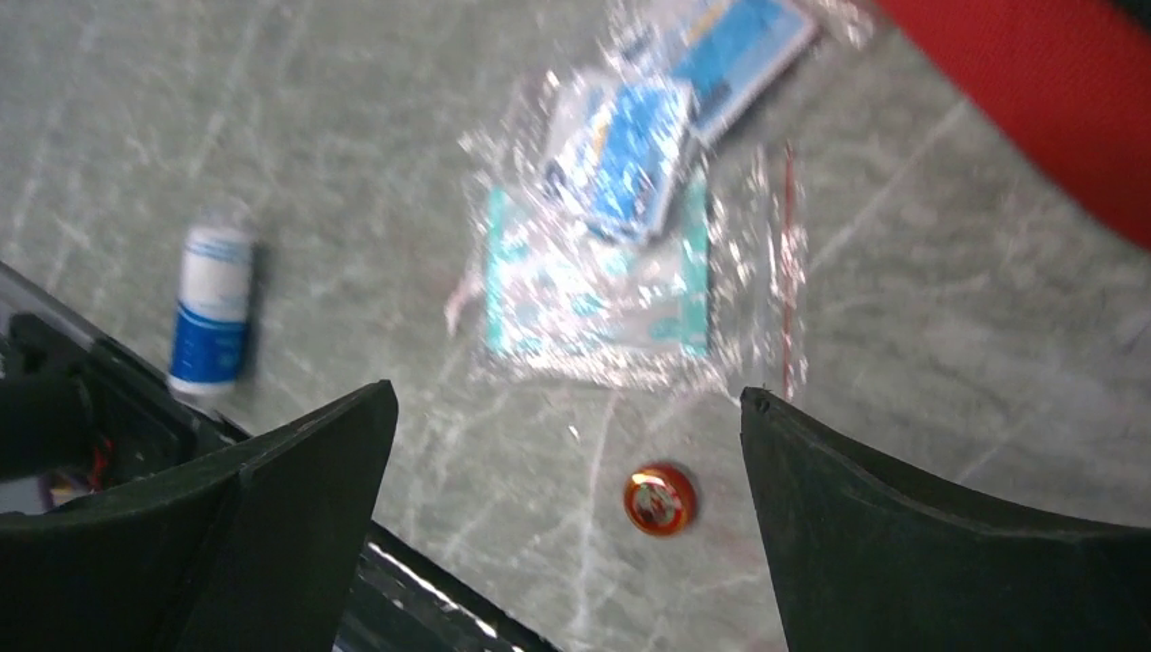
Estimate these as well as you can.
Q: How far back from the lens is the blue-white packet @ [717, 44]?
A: 19.1 centimetres
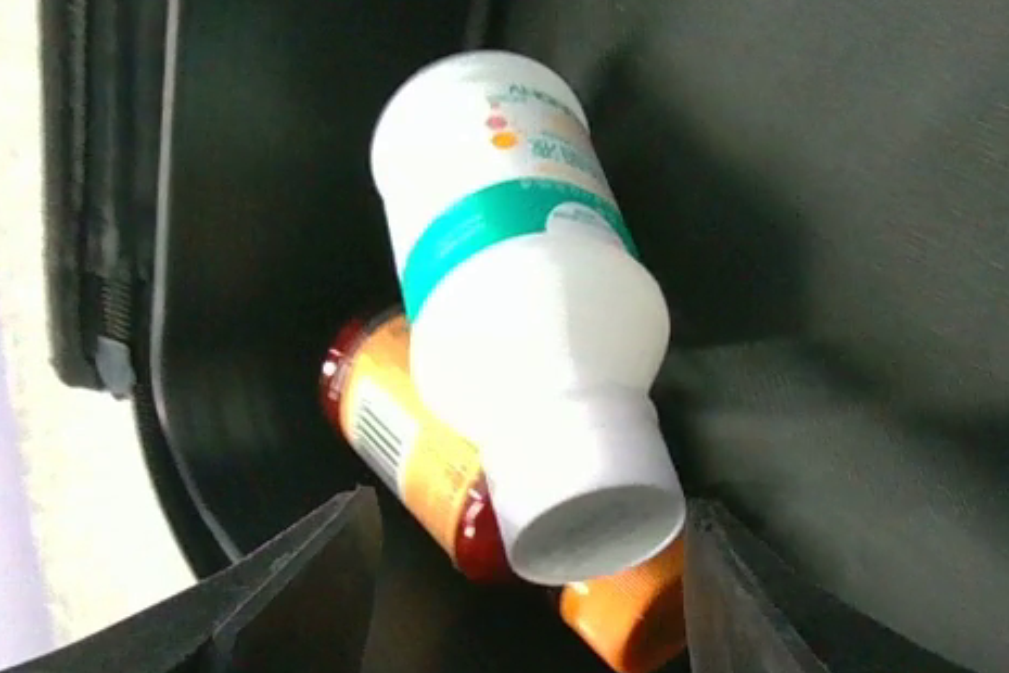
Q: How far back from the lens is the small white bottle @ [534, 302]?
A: 14.5 centimetres
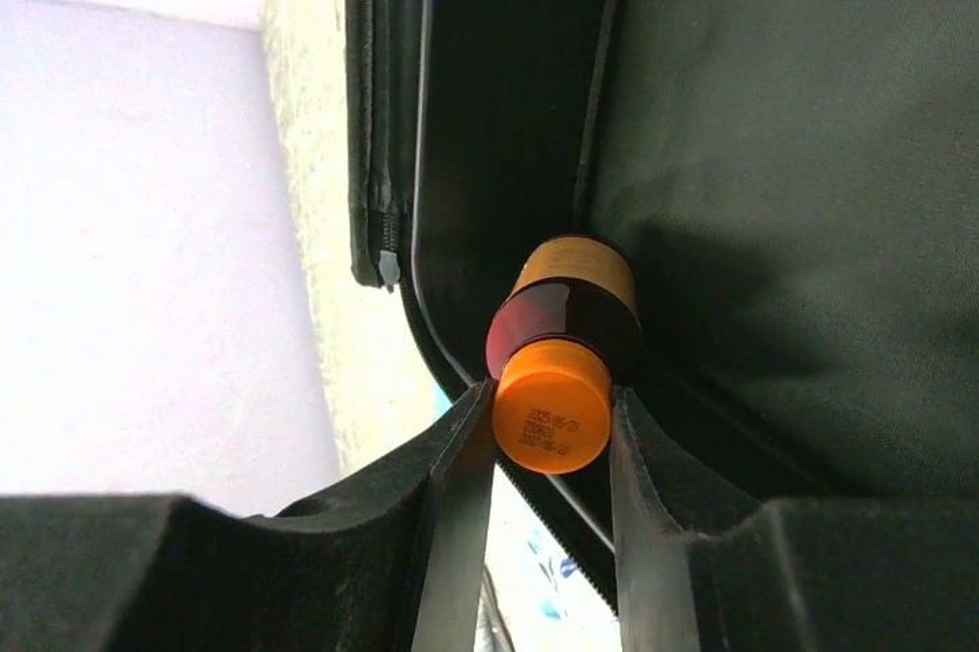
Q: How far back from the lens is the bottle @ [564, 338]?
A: 14.8 centimetres
